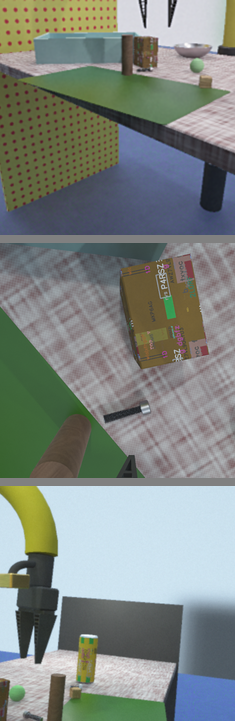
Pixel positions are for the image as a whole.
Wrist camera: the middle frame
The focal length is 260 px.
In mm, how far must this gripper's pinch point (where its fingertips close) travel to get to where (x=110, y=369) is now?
116

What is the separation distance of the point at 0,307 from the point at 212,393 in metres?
0.200

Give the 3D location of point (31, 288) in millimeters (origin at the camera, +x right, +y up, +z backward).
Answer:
(-74, 61, -223)

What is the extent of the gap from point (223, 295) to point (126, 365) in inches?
4.13

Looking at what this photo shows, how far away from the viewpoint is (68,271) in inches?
8.72

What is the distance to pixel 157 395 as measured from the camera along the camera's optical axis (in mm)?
231

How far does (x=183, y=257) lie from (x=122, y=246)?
0.063 meters

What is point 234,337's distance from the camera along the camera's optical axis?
22.6 cm

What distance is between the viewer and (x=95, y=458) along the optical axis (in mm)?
236

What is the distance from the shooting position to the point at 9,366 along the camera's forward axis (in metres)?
0.229

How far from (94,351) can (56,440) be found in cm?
8.3

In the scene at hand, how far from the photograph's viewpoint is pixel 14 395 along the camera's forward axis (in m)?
0.231

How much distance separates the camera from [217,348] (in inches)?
8.92

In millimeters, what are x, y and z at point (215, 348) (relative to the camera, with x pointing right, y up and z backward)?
(87, 10, -227)

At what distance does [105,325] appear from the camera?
0.225 m

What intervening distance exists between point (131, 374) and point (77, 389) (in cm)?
5.0

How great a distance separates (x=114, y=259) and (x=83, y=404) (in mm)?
129

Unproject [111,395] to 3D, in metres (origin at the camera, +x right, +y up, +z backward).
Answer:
(-0.005, -0.032, -0.231)

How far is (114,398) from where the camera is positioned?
0.231 m
